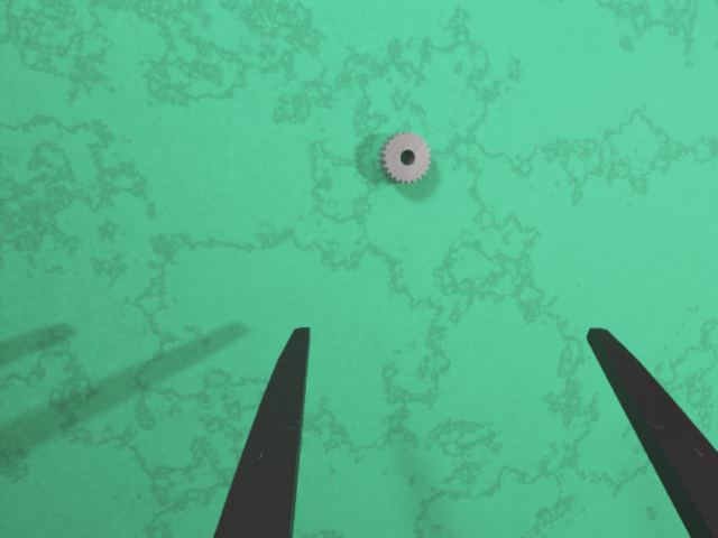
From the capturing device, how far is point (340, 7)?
20.9 cm

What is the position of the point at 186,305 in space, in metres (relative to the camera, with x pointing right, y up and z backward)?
(-0.073, -0.015, -0.213)

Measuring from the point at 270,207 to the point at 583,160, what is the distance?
15.8 centimetres

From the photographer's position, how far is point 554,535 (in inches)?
11.46

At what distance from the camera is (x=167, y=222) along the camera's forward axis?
0.674 feet

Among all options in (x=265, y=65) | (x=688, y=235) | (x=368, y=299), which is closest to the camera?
(x=265, y=65)

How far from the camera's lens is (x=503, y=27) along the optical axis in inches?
9.05

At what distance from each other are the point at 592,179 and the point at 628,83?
0.166 ft

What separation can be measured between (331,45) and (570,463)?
0.254 meters

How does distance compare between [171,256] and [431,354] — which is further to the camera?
[431,354]

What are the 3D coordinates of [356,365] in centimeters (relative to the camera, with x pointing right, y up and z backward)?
(-0.1, -4.6, -23.9)

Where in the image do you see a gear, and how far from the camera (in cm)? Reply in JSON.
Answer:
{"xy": [413, 152], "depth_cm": 22.0}

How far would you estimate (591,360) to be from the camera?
277 mm

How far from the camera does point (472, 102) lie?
23.2cm

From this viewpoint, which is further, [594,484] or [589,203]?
[594,484]

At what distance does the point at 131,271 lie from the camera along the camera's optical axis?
205 mm

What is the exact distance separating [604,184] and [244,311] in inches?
7.53

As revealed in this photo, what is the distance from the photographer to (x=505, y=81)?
23.5 centimetres
